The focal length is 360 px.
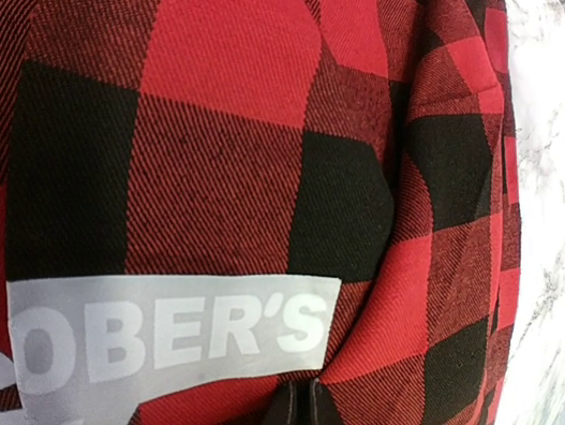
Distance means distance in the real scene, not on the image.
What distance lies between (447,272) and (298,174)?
2.43 inches

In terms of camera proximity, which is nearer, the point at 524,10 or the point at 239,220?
the point at 239,220

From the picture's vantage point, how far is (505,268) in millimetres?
169

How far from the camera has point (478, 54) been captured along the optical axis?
12.6 centimetres

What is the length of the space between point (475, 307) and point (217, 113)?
4.35 inches

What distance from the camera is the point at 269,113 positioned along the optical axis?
0.078 metres

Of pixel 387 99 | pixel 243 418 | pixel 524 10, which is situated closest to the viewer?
pixel 243 418

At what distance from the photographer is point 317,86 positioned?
0.083 m

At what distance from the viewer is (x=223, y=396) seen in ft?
0.260

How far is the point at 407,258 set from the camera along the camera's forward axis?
0.098 m

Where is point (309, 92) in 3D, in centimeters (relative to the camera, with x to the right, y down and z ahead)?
(0.6, -2.8, 8.2)

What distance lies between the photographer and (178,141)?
0.221 feet

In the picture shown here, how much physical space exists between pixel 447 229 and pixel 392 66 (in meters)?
0.063

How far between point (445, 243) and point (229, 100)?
0.257ft

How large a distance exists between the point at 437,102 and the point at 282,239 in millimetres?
80

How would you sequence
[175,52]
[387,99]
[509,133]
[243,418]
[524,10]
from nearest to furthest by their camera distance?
[175,52] → [243,418] → [387,99] → [509,133] → [524,10]

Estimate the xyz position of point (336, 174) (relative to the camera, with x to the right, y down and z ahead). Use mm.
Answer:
(13, -9, 89)

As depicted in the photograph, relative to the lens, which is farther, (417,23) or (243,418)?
(417,23)

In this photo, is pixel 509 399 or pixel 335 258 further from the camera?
pixel 509 399

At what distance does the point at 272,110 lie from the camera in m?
0.078

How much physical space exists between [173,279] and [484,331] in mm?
119

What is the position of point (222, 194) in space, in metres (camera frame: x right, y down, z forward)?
(-0.012, -0.004, 0.074)

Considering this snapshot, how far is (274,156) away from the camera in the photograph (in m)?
0.080
